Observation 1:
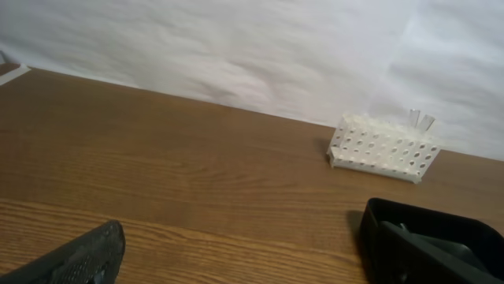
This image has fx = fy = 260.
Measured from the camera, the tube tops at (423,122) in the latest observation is 62.8 cm away.
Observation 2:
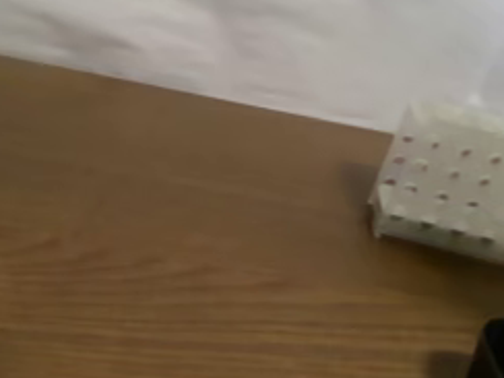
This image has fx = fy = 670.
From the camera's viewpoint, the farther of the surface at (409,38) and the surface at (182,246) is the surface at (409,38).
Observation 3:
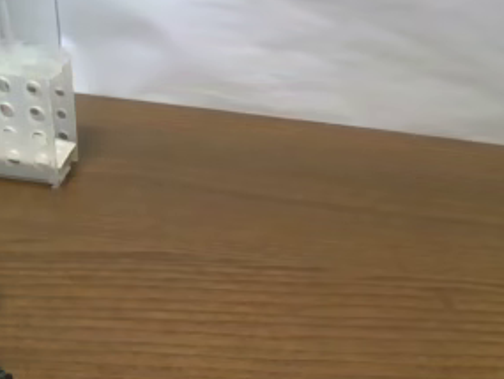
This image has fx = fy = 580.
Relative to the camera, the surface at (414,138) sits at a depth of 62.1 cm.
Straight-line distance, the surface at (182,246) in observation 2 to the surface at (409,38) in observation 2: 32.3 cm.
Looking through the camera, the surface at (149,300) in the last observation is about 36.3 cm away.
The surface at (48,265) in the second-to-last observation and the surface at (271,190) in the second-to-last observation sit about 19.7 cm from each other.
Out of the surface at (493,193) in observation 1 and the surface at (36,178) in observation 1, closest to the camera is the surface at (36,178) in observation 1.
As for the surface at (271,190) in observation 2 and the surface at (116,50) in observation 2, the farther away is the surface at (116,50) in observation 2.
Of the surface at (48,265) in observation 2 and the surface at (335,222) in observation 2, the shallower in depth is the surface at (48,265) in observation 2.
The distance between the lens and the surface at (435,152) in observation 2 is 47.5 cm.
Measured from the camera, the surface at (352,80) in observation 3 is 60.8 cm away.
